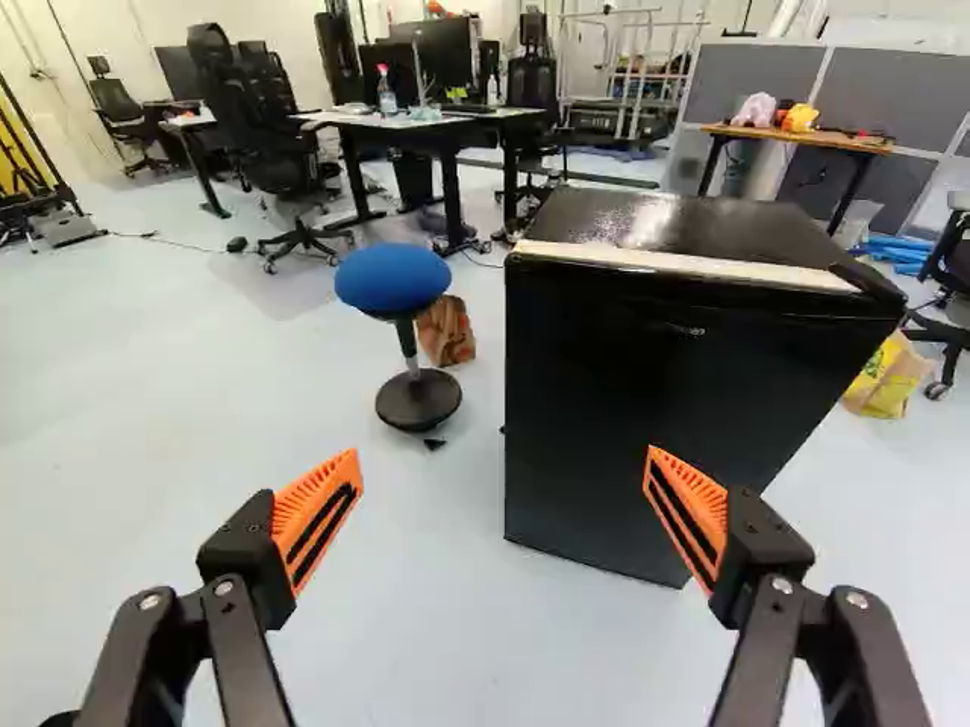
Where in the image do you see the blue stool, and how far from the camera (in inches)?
column 394, row 282, 35.2 in
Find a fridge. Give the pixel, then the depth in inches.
column 650, row 403, 21.7 in
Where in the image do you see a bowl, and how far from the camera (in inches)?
I don't see a bowl.
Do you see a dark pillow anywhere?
No.
